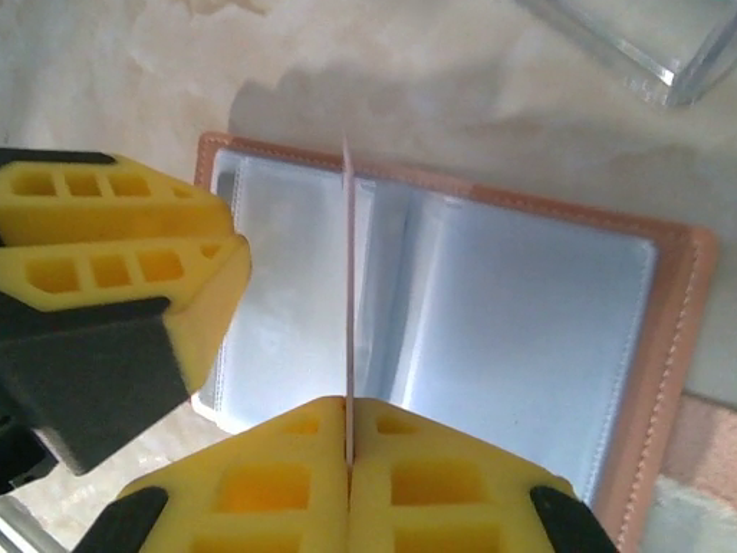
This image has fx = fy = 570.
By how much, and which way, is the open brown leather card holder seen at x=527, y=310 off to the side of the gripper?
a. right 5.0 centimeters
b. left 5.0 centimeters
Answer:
a
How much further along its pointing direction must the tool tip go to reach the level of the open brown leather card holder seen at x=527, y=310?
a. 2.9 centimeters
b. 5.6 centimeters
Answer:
b
